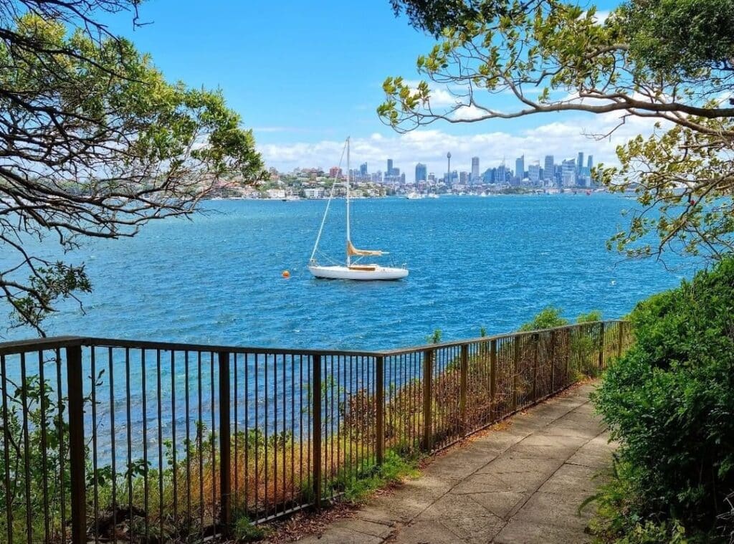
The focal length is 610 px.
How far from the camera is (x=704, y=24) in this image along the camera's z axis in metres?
4.94

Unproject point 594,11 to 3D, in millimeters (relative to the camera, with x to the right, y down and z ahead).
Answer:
(2855, -3264, 7668)

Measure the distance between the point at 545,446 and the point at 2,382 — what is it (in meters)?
5.50

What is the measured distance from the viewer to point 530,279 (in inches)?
2025

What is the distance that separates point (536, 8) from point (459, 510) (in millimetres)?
6179

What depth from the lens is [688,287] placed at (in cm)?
499

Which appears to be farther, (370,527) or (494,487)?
(494,487)

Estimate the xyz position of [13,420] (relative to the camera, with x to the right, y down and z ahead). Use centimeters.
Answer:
(-273, 115, 472)

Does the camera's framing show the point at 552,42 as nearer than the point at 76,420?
No

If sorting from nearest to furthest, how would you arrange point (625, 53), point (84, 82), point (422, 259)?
point (84, 82) → point (625, 53) → point (422, 259)

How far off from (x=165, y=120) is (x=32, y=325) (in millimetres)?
2905

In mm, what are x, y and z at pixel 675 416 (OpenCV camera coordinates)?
(1630, 761, 3229)

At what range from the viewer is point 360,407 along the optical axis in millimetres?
5875

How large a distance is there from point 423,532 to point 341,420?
2196 mm

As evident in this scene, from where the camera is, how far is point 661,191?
1045cm

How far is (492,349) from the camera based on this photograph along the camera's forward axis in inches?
296

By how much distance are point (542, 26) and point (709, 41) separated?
108 inches

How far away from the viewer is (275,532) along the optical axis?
4.29 metres

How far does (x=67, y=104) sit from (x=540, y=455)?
20.8 ft

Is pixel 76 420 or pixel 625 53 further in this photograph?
pixel 625 53

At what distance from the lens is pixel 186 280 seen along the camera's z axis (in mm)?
47656

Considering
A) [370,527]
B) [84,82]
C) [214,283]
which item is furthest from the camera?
[214,283]

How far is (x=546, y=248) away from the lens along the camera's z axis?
77.0 m
